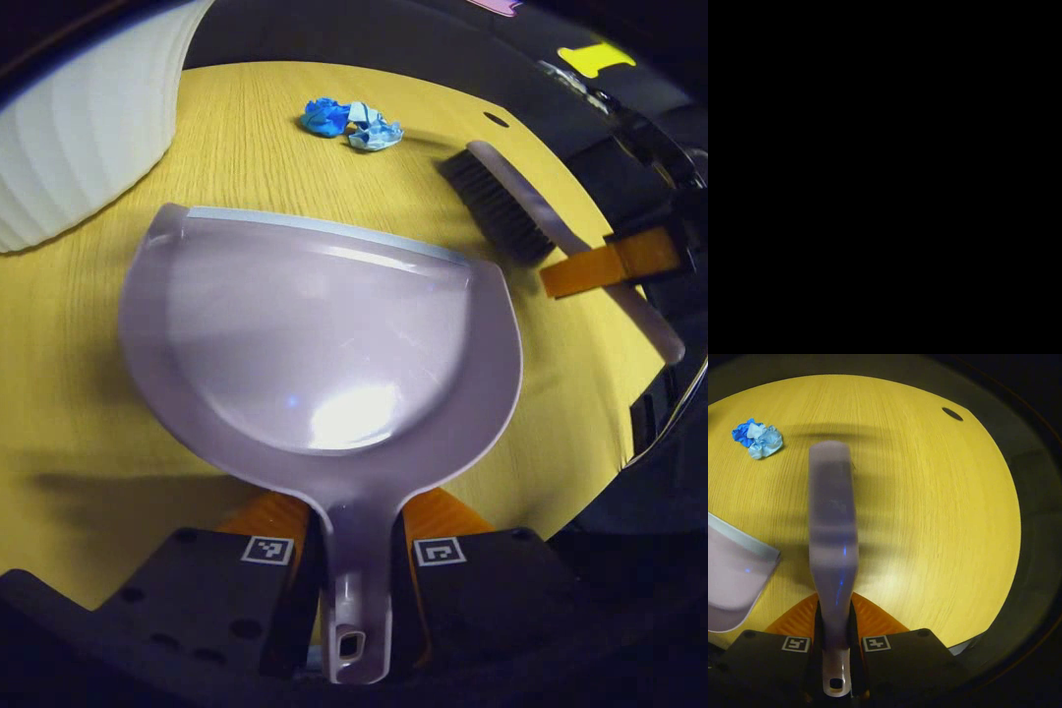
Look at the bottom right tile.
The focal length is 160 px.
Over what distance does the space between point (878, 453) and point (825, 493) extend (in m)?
0.11

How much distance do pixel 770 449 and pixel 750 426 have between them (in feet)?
0.18

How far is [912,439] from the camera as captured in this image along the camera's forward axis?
0.620 ft

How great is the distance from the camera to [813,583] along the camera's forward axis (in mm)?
144

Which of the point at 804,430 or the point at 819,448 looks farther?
the point at 804,430

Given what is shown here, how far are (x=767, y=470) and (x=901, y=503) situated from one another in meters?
0.16

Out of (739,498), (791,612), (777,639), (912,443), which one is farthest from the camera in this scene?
(912,443)

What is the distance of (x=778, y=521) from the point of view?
0.13m

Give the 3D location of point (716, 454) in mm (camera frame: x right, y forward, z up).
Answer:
(-229, 100, 142)

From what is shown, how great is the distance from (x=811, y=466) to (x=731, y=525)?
0.426 ft

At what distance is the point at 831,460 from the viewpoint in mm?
97

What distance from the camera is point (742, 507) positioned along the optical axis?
0.392ft

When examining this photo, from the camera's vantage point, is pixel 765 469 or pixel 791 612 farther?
pixel 765 469

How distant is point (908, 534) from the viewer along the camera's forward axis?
6.87 inches

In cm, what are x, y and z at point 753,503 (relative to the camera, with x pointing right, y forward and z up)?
(-14.0, 12.4, 3.8)

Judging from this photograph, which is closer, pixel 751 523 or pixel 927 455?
pixel 751 523

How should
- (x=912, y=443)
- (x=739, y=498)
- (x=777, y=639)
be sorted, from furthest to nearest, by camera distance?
(x=912, y=443) > (x=739, y=498) > (x=777, y=639)

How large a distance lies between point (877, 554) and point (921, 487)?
0.345 feet

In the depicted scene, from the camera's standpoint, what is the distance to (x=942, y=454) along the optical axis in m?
0.20

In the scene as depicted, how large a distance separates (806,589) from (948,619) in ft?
0.71

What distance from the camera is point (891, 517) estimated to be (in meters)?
0.17

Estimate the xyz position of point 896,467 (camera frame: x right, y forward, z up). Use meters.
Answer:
(0.018, 0.176, 0.085)

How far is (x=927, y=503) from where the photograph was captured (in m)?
0.18
